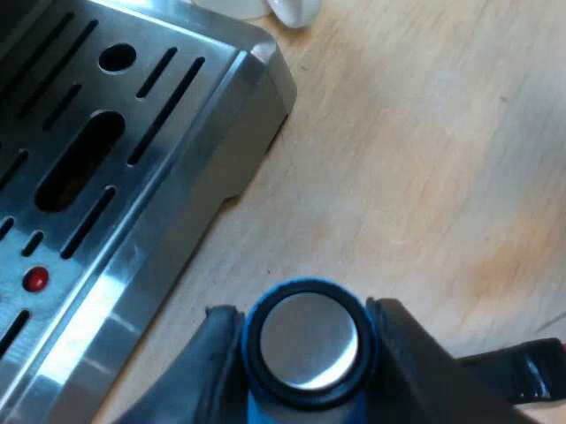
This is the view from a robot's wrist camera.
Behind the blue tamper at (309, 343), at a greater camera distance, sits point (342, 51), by 0.235 m.
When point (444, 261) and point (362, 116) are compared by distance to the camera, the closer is point (444, 261).
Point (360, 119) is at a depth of 0.310 m.
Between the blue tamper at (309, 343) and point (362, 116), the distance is 0.233 m.
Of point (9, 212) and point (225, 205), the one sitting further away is point (225, 205).
